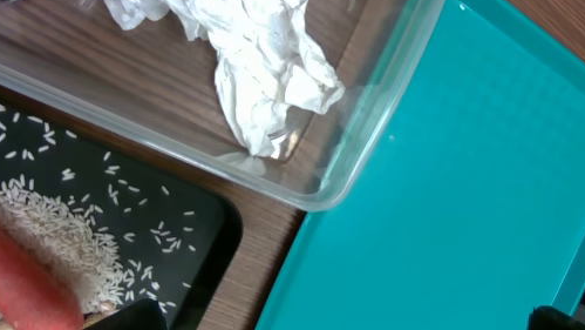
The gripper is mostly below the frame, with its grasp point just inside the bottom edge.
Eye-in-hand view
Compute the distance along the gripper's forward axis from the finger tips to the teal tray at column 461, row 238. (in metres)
0.219m.

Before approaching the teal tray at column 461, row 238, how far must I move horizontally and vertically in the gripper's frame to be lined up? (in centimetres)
The alignment correction needed for the teal tray at column 461, row 238 in the tool frame is 10.4cm to the right and 12.3cm down.

